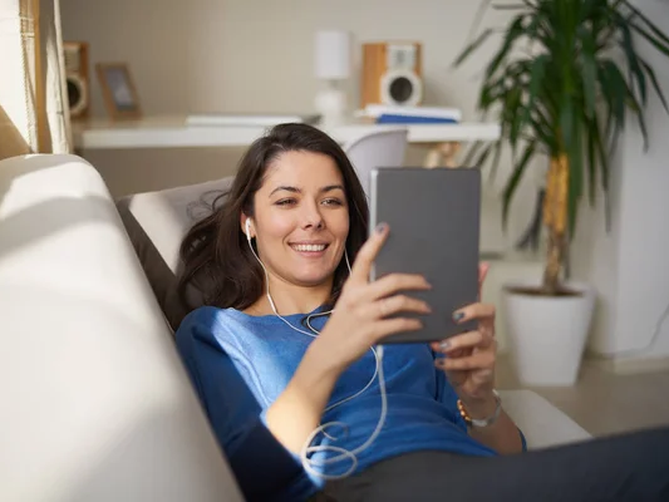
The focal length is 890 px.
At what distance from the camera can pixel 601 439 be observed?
41.5 inches

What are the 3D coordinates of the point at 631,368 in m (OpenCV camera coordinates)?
(1.12, 0.44, 3.35)

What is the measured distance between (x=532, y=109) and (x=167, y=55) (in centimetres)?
140

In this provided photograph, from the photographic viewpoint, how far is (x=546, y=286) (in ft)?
10.5

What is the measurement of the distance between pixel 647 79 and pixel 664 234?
573 mm

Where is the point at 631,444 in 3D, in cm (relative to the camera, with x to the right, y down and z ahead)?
(35, 23, 104)

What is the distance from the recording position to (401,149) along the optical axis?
2.41m

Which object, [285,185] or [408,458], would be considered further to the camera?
[285,185]

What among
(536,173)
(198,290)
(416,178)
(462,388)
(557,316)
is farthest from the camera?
(536,173)

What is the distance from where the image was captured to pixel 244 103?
3.52 metres

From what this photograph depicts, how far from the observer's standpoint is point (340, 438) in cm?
122

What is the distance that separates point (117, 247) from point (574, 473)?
0.62 m

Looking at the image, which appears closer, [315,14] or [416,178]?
[416,178]

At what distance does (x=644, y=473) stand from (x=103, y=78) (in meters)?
2.58

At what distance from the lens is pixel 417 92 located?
330 centimetres

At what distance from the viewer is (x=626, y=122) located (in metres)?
3.21

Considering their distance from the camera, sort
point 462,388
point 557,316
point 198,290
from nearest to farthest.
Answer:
point 462,388
point 198,290
point 557,316

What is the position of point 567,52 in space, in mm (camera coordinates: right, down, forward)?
(784, -668, 2988)

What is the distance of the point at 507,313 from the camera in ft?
10.5

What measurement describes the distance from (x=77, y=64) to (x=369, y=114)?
101cm

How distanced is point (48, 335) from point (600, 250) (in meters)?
2.79

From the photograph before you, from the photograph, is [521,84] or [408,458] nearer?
[408,458]

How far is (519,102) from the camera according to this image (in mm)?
3067
